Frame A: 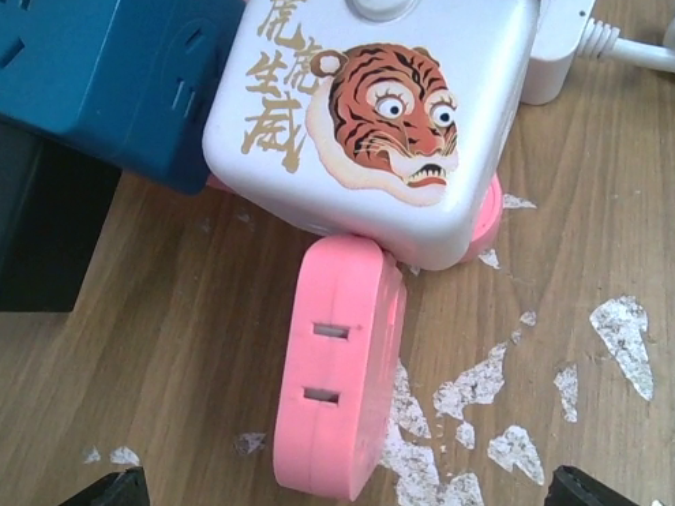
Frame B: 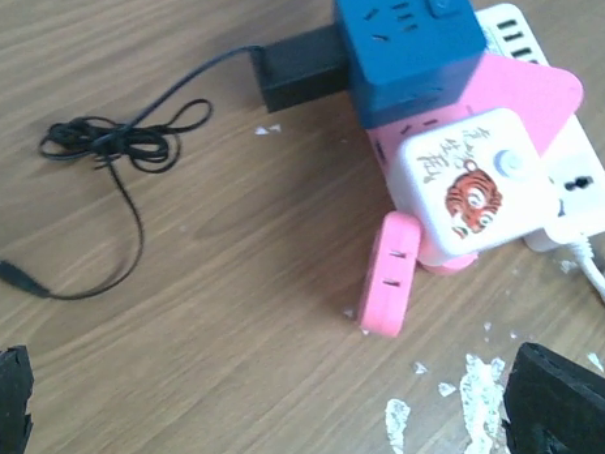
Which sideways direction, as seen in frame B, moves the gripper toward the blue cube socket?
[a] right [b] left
[a]
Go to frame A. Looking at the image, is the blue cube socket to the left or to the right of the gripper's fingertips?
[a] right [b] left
[b]
